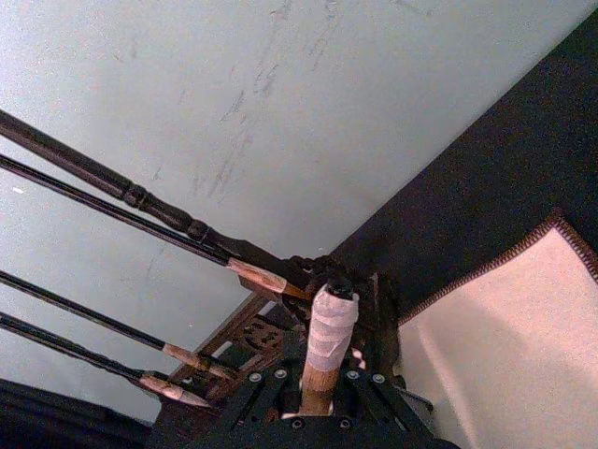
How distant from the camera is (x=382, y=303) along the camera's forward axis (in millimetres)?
279

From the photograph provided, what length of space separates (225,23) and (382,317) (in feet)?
0.858

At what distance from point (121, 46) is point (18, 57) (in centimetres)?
10.5

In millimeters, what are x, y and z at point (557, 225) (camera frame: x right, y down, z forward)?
(138, 1, 193)

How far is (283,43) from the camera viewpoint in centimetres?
30.1

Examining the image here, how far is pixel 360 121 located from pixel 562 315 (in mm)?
226

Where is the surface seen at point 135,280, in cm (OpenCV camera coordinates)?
(-24.1, 8.3, 54.9)

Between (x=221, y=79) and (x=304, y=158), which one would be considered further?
(x=304, y=158)

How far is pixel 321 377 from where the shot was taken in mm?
139

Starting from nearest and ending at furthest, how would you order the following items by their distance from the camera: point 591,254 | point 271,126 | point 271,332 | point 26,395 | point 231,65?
point 591,254 < point 271,332 < point 231,65 < point 271,126 < point 26,395

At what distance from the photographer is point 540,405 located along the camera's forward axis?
0.165m

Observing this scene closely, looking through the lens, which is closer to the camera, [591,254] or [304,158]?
[591,254]

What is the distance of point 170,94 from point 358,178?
0.200 m

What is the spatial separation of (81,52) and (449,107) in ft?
1.081

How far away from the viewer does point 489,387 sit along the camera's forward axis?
0.620 feet

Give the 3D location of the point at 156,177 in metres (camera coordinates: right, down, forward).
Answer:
(-0.157, -0.053, 0.411)

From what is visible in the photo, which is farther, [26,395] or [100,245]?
[26,395]

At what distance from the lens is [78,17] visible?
0.305 meters

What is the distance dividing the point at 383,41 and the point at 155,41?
0.191 meters

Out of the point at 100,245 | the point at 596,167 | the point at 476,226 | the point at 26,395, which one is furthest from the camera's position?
the point at 26,395

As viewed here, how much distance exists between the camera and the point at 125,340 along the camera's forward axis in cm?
68.1

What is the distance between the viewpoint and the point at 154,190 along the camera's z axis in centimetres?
42.5

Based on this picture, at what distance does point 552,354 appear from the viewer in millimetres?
170
